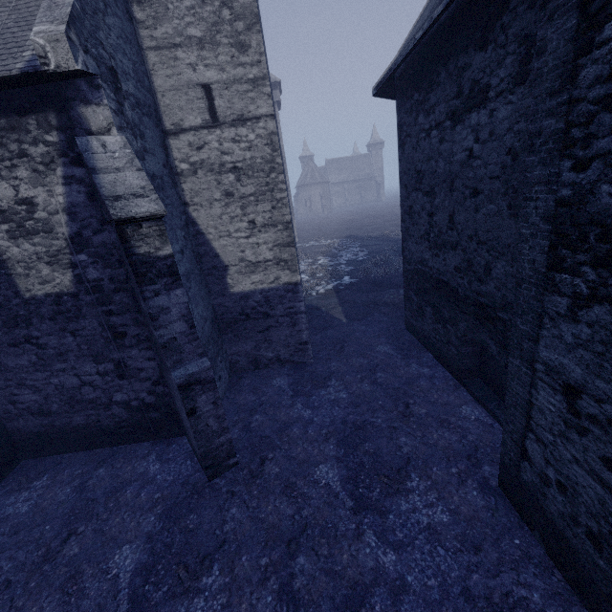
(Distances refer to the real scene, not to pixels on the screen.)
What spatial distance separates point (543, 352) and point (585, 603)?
9.20 ft

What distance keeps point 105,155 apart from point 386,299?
11.0 m

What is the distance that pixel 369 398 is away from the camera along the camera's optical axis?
23.9 ft

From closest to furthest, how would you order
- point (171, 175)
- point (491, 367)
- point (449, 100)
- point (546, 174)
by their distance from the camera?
1. point (546, 174)
2. point (449, 100)
3. point (491, 367)
4. point (171, 175)

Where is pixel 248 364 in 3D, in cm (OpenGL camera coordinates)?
(-174, -177, -921)

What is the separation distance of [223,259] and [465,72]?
629cm

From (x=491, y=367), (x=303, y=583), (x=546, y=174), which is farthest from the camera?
(x=491, y=367)

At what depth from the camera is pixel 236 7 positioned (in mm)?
6336

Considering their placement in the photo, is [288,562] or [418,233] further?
[418,233]

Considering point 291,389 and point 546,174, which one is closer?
point 546,174

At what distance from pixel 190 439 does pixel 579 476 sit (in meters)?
5.92

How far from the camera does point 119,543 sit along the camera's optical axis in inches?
191

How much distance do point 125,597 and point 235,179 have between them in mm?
7808

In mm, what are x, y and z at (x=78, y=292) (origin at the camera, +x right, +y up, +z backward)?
(-4297, 262, -5789)

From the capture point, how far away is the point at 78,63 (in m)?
4.24

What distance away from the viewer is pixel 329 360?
30.1 feet

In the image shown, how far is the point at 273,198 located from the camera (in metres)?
7.64

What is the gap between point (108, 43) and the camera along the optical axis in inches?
201

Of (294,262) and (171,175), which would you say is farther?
(294,262)

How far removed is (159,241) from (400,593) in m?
5.64

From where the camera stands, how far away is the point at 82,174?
16.8 ft

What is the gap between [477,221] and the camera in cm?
545

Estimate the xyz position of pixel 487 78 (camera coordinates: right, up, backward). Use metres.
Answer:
(2.73, 3.42, -4.61)
